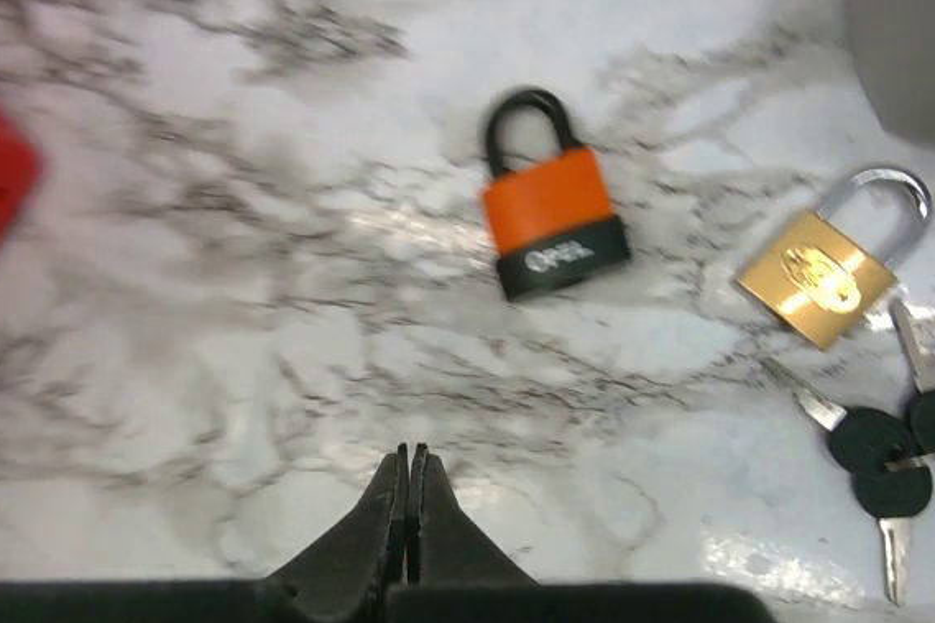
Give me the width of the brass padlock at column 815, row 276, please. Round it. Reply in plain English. roughly 3 cm
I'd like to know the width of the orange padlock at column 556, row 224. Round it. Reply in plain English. About 4 cm.
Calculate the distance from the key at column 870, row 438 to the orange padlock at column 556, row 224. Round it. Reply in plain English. Approximately 12 cm.
